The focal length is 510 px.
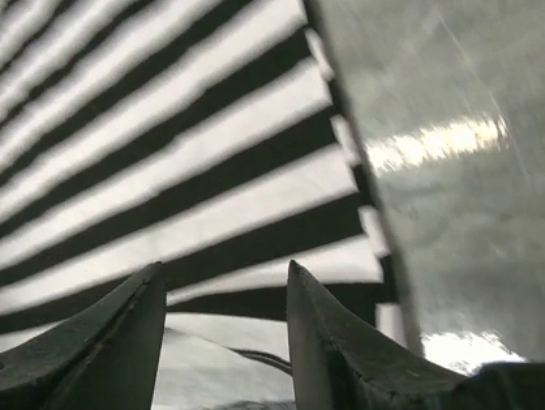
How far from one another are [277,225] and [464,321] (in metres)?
0.089

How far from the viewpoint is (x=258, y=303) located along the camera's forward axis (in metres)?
0.244

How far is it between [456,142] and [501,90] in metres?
0.022

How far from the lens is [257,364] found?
0.247 metres

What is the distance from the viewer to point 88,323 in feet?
0.318

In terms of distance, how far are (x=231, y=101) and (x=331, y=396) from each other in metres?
0.197

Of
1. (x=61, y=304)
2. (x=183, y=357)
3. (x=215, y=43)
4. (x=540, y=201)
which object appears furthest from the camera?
(x=61, y=304)

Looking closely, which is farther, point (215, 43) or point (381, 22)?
point (215, 43)

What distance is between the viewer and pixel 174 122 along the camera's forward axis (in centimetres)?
27.7

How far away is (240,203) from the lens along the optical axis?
0.819ft

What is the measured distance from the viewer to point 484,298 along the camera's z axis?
18.2 centimetres

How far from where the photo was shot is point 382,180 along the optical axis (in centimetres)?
20.5

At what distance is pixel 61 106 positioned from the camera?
34.8cm

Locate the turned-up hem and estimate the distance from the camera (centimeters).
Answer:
[245,361], 25.1 centimeters

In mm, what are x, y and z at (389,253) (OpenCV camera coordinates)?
(45, 19, 203)

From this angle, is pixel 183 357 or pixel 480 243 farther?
pixel 183 357

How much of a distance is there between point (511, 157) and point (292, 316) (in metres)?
0.098

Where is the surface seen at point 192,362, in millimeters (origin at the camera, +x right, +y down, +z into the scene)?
(-44, 85, 275)
